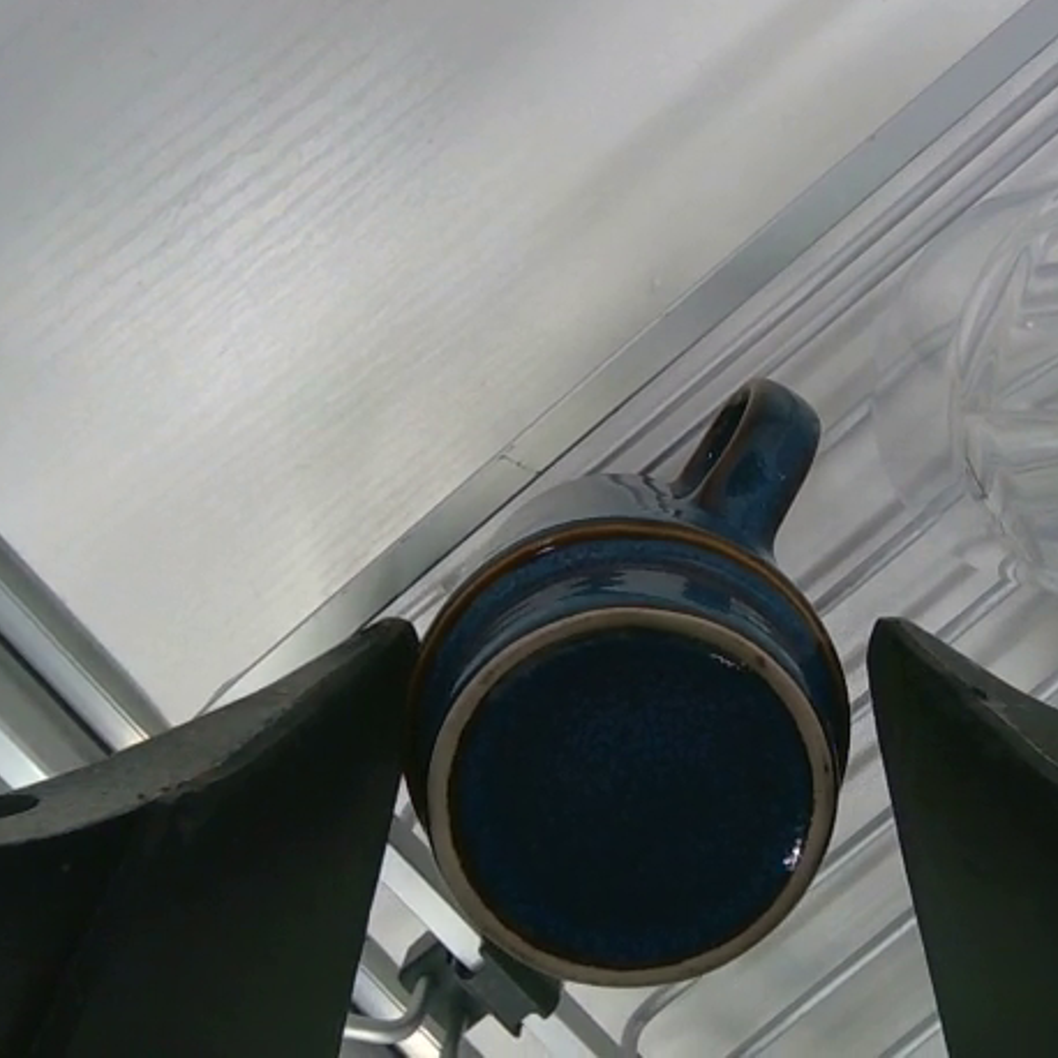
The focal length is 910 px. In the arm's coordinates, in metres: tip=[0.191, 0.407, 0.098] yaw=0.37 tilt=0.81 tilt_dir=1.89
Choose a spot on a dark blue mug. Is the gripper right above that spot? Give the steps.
Dark blue mug: at (631, 781)
Spot straight below the gripper: (642, 633)
Gap right in the image ≈ -0.003 m
Gap up in the image ≈ -0.012 m
Image right, in the arm's axes = (cos(yaw), sin(yaw)) = (cos(0.37), sin(0.37)) = (0.932, 0.362)
Image up, in the arm's axes = (-sin(yaw), cos(yaw)) = (-0.362, 0.932)
Move = gap right * image right + gap up * image up = -0.003 * (0.932, 0.362) + (-0.012) * (-0.362, 0.932) = (0.002, -0.012) m
New position = tip + move = (0.191, 0.407) + (0.002, -0.012) = (0.193, 0.395) m
Distance to move = sqrt(0.002^2 + (-0.012)^2) = 0.012 m
Lined up (within 0.02 m)? 0.012 < 0.02, so yes
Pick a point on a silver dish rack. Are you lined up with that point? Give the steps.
Silver dish rack: at (943, 181)
Spot straight below the gripper: (642, 633)
Gap right in the image ≈ 0.077 m
Gap up in the image ≈ 0.097 m
Image right, in the arm's axes = (cos(yaw), sin(yaw)) = (cos(0.37), sin(0.37)) = (0.932, 0.362)
Image up, in the arm's axes = (-sin(yaw), cos(yaw)) = (-0.362, 0.932)
Move = gap right * image right + gap up * image up = 0.077 * (0.932, 0.362) + 0.097 * (-0.362, 0.932) = (0.037, 0.118) m
New position = tip + move = (0.191, 0.407) + (0.037, 0.118) = (0.228, 0.525) m
Distance to move = sqrt(0.037^2 + 0.118^2) = 0.124 m
Lined up (within 0.02 m)? 0.124 >= 0.02, so no
